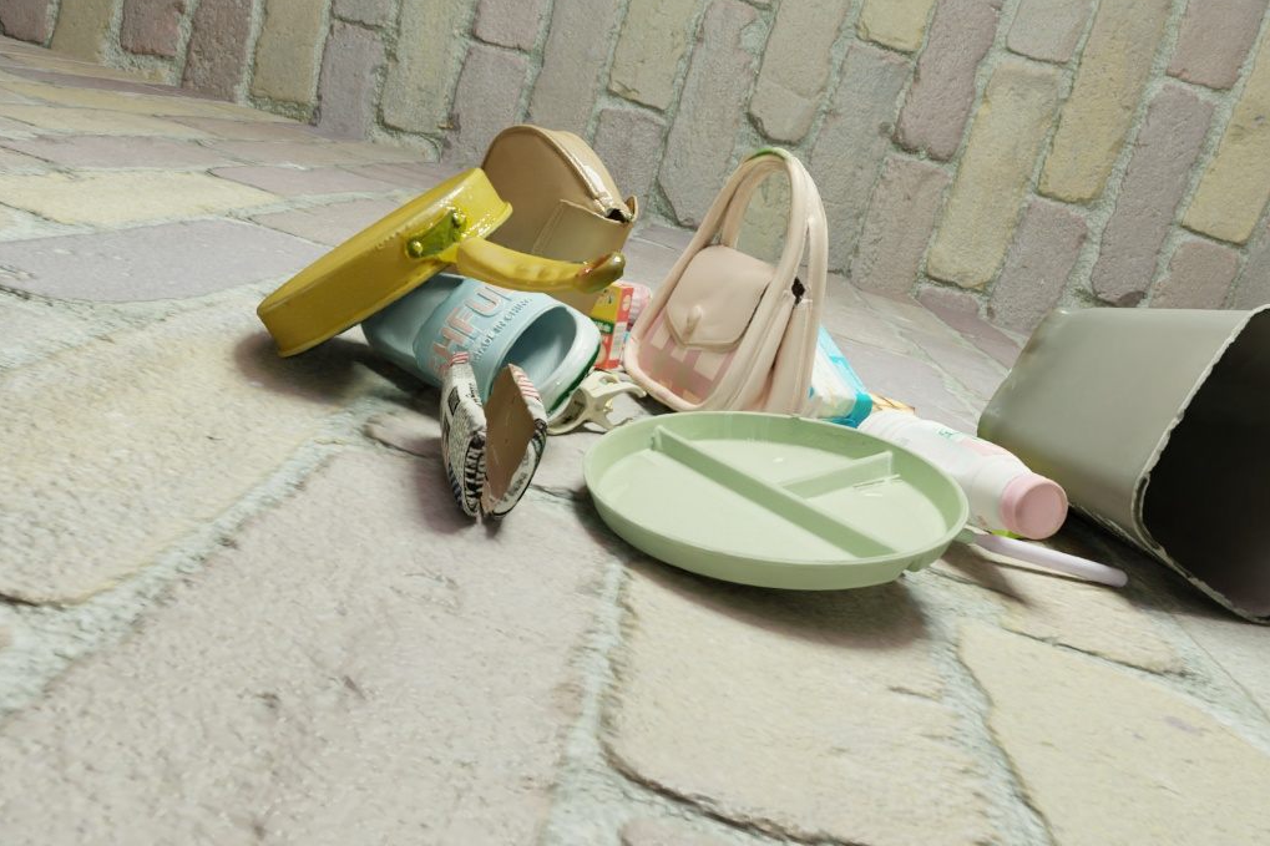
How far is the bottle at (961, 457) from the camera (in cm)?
82.2
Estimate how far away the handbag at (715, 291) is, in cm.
95.7
